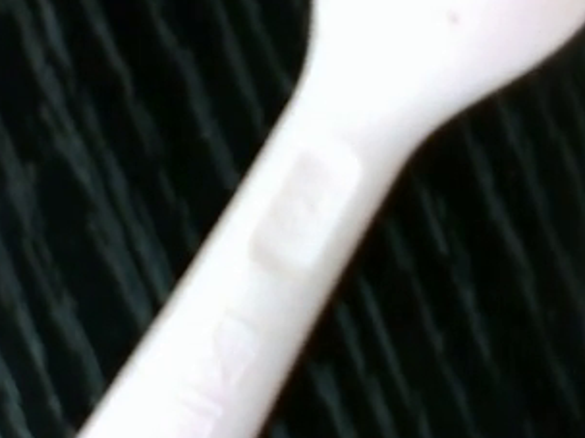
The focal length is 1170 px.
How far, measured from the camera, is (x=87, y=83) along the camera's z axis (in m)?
0.119

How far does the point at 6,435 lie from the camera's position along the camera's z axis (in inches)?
4.87

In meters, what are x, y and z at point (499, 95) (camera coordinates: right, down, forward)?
(0.021, -0.012, 0.119)

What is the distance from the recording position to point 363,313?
12.2 centimetres

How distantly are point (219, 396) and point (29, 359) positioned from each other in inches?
0.85

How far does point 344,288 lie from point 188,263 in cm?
1.6

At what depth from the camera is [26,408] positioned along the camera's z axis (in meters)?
0.123

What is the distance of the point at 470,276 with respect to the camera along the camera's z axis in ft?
0.396

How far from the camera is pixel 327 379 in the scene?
0.123m

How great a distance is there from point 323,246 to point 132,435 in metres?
0.027

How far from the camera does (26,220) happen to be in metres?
0.121

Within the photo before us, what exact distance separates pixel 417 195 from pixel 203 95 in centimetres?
2.4

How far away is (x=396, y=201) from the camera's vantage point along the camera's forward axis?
0.120 meters

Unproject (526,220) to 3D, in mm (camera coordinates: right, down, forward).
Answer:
(24, 0, 120)

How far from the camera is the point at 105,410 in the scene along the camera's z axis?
11.8cm

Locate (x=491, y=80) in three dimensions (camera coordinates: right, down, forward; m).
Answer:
(0.018, -0.013, 0.109)
